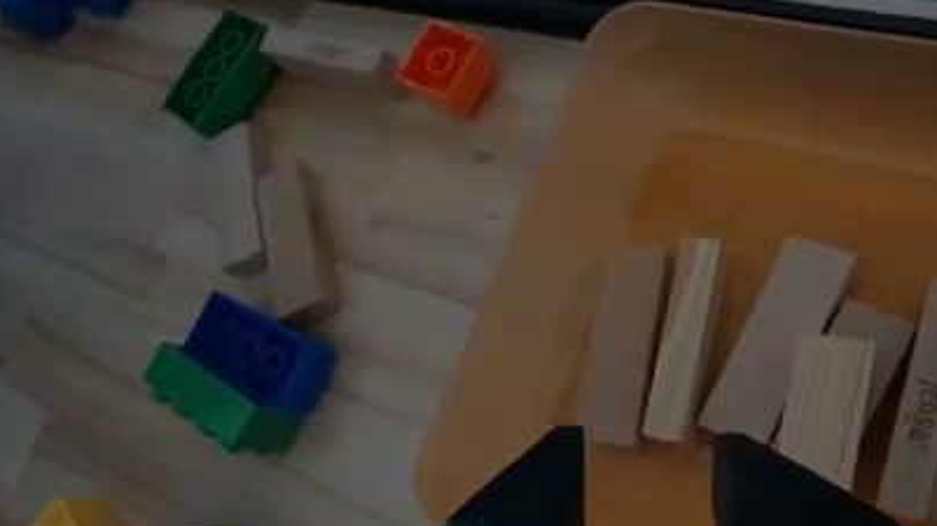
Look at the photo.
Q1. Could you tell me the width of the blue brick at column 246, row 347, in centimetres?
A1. 3.3 cm

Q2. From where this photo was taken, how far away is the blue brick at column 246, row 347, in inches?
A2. 12.9 in

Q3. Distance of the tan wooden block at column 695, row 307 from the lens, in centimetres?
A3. 26.4 cm

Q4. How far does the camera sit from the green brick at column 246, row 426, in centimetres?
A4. 30.9 cm

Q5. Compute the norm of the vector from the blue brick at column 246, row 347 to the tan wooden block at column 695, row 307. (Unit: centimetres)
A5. 19.5 cm

